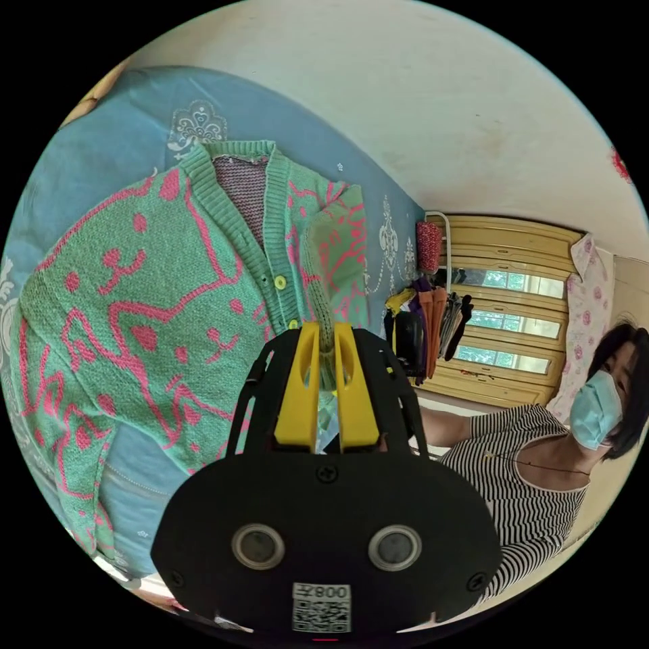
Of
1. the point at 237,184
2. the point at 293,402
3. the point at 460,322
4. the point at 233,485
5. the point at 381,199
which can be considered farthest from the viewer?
the point at 460,322

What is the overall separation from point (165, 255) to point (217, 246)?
0.074m

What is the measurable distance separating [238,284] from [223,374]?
131mm

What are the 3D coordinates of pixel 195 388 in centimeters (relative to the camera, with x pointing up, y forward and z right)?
(-8.1, 21.7, -18.2)

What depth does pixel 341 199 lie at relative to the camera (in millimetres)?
412

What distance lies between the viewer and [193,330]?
0.211 metres

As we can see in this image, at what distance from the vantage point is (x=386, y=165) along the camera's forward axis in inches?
24.90

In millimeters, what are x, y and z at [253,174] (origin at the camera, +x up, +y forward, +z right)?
(262, 243, -125)

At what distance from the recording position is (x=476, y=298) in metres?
1.461

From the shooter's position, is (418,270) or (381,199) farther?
(418,270)

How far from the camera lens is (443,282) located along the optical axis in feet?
5.094

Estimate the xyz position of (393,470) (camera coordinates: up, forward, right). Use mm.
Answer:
(-43, 47, 20)

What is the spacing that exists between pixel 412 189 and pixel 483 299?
1235 millimetres

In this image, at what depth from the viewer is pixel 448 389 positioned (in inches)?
77.08

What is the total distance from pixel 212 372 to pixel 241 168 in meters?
0.322

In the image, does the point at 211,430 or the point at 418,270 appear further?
the point at 418,270

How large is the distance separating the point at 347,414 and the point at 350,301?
0.495m

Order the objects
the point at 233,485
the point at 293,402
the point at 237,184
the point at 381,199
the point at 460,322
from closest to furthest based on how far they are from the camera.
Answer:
the point at 233,485 < the point at 293,402 < the point at 237,184 < the point at 381,199 < the point at 460,322

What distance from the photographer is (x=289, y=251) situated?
319 millimetres

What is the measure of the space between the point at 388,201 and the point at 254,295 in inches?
32.03

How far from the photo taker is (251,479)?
44 mm

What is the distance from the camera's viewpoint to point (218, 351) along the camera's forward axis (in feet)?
0.777

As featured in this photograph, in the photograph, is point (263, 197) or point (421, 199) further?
point (421, 199)
